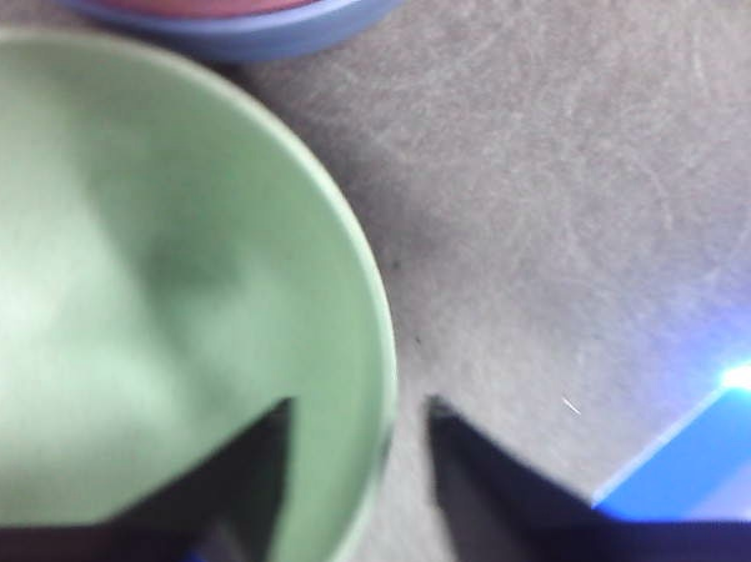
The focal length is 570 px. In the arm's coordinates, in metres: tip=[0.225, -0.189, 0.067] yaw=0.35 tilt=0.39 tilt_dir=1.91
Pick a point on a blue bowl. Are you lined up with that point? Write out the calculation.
Blue bowl: pixel (316, 25)
Going straight down, the gripper lands at: (360, 415)
Gap right in the picture ≈ -0.009 m
Gap up in the picture ≈ 0.091 m
Picture right, in the arm's axes = (cos(yaw), sin(yaw)) = (cos(0.35), sin(0.35)) = (0.939, 0.343)
Picture up, in the arm's axes = (-sin(yaw), cos(yaw)) = (-0.343, 0.939)
Move = gap right × picture right + gap up × picture up = -0.009 × (0.939, 0.343) + 0.091 × (-0.343, 0.939) = (-0.040, 0.082) m
Target = tip + move = (0.225, -0.189) + (-0.040, 0.082) = (0.185, -0.107) m
Distance to move = √((-0.040)² + 0.082²) = 0.091 m
Lined up (within 0.02 m)? 0.091 ≥ 0.02, so no
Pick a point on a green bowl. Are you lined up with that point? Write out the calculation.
Green bowl: pixel (166, 274)
Going straight down, the gripper lands at: (360, 415)
Gap right in the picture ≈ -0.062 m
Gap up in the picture ≈ 0.037 m
Picture right, in the arm's axes = (cos(yaw), sin(yaw)) = (cos(0.35), sin(0.35)) = (0.939, 0.343)
Picture up, in the arm's axes = (-sin(yaw), cos(yaw)) = (-0.343, 0.939)
Move = gap right × picture right + gap up × picture up = -0.062 × (0.939, 0.343) + 0.037 × (-0.343, 0.939) = (-0.071, 0.013) m
Target = tip + move = (0.225, -0.189) + (-0.071, 0.013) = (0.154, -0.176) m
Distance to move = √((-0.071)² + 0.013²) = 0.072 m
Lined up (within 0.02 m)? 0.072 ≥ 0.02, so no
